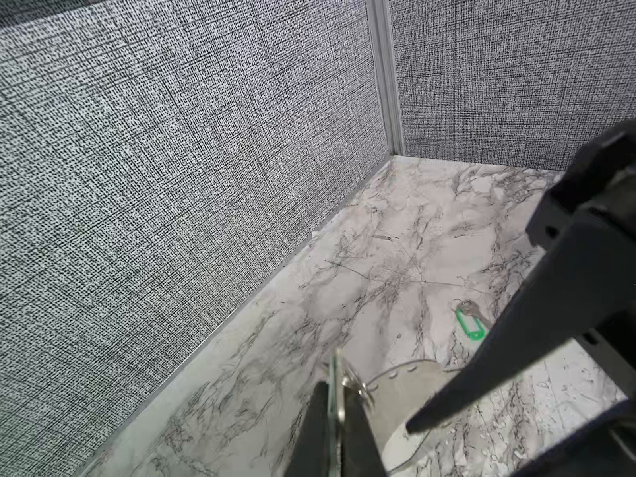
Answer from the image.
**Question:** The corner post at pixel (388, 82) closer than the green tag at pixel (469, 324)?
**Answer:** no

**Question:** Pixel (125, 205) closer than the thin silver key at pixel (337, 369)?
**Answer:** no

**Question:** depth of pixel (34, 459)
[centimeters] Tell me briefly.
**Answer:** From the viewpoint of this photo, pixel (34, 459) is 39.2 cm away.

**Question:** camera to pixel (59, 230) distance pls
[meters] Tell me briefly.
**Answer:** The camera sees pixel (59, 230) at a depth of 0.359 m.

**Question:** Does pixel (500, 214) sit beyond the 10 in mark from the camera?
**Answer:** yes

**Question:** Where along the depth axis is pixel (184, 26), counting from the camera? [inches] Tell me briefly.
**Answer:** Looking through the camera, pixel (184, 26) is about 15.6 in away.

